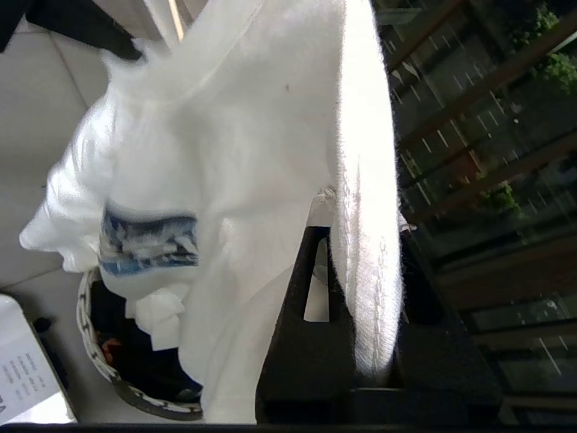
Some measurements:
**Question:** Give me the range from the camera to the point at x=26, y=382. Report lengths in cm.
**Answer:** 57.9 cm

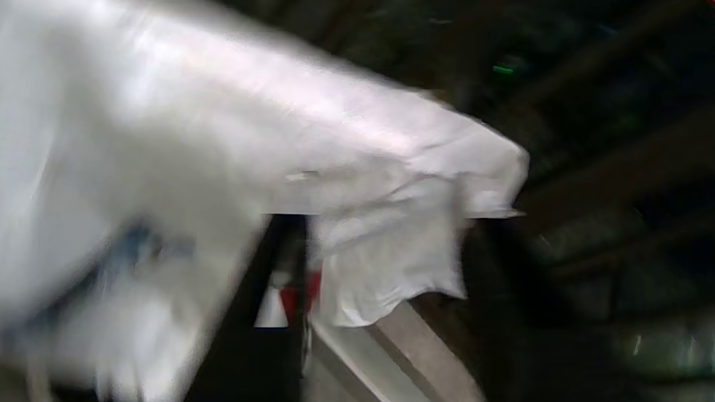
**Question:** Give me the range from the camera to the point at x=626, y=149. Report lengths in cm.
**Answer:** 58.6 cm

